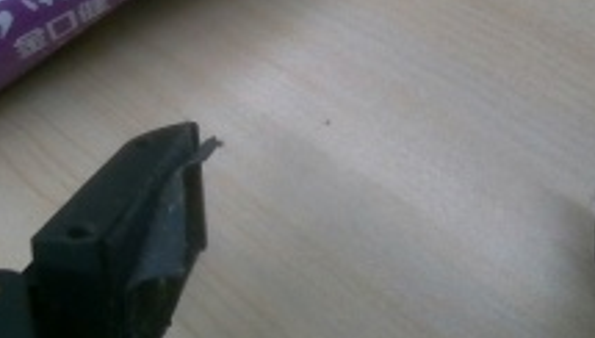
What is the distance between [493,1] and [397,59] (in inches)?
1.07

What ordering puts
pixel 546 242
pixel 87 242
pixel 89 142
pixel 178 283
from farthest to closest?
1. pixel 89 142
2. pixel 546 242
3. pixel 178 283
4. pixel 87 242

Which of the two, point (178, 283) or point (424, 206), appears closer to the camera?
point (178, 283)

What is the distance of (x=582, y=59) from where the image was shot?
0.410 feet

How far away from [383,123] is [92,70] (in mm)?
72

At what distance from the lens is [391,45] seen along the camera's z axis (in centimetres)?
13.5

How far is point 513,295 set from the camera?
0.11 meters

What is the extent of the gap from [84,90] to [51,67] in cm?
1.2

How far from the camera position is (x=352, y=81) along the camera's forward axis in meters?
0.13

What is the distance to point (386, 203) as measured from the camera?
0.402 feet

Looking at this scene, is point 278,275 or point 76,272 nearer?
point 76,272

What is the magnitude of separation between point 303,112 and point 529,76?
0.05 meters

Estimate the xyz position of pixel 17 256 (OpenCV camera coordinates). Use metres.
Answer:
(-0.059, 0.018, 0.134)

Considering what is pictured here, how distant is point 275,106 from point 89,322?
0.252ft

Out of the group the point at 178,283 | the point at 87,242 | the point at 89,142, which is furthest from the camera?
the point at 89,142

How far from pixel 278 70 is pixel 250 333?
58 millimetres

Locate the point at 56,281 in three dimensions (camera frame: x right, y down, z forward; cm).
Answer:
(-2.5, 1.1, 6.6)

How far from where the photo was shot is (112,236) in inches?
2.57

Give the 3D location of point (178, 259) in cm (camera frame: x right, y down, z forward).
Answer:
(-1.6, 1.2, 8.6)

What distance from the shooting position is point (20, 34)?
12.3cm

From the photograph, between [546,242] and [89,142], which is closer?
[546,242]

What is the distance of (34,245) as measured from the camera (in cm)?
6.5

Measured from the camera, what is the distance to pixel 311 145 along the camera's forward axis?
130 mm
